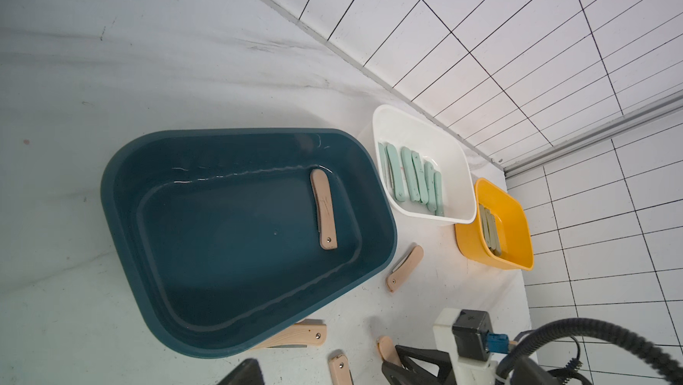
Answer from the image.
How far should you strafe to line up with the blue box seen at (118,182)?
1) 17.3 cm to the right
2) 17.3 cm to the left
2) 17.3 cm to the left
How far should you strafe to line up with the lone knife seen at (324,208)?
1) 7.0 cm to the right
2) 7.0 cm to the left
2) 7.0 cm to the left
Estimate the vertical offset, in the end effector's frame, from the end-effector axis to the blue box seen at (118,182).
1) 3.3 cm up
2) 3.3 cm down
1) 3.3 cm up
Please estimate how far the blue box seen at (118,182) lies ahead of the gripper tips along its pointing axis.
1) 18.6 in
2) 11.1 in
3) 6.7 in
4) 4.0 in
4) 4.0 in
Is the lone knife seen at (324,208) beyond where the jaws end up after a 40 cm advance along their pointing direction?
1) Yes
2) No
2) No
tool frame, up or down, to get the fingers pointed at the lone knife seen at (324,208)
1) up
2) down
2) down
